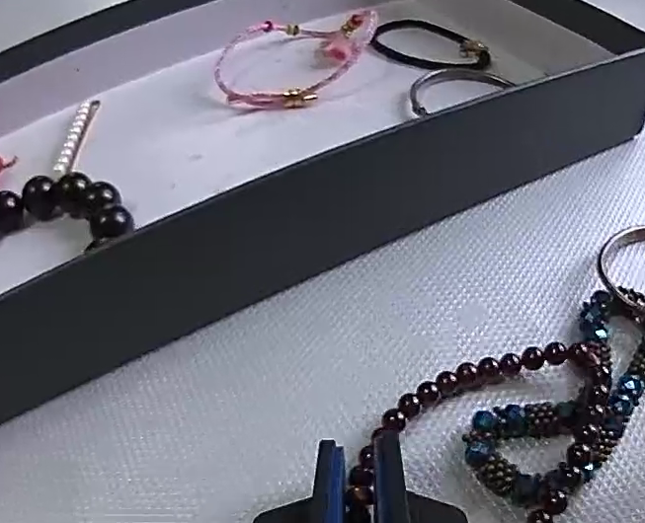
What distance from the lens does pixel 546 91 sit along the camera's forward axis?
169mm

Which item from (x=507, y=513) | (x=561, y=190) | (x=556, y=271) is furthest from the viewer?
(x=561, y=190)

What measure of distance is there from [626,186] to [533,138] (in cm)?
4.3

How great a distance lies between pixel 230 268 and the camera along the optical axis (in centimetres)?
15.6

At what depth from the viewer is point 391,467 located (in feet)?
0.340

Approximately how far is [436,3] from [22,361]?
0.864 ft

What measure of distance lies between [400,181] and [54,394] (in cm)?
11.1

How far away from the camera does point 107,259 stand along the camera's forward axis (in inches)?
5.27

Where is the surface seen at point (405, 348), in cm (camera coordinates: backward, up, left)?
(-15.5, -2.2, -2.1)

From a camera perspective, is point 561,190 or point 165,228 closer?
point 165,228

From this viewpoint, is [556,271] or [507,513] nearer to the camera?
[507,513]

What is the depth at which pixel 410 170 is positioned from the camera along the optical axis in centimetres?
16.4

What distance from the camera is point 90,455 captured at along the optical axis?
141 millimetres

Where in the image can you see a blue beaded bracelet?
(570, 417)

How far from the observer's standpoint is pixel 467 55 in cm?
25.8

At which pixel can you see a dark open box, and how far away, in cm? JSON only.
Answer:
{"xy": [264, 240], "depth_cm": 15.5}

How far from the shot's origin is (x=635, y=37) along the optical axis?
192 millimetres

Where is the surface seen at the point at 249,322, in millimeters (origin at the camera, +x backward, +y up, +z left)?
(-166, -17, 20)

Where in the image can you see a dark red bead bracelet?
[466,375]

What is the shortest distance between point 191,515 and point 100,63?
0.216 metres
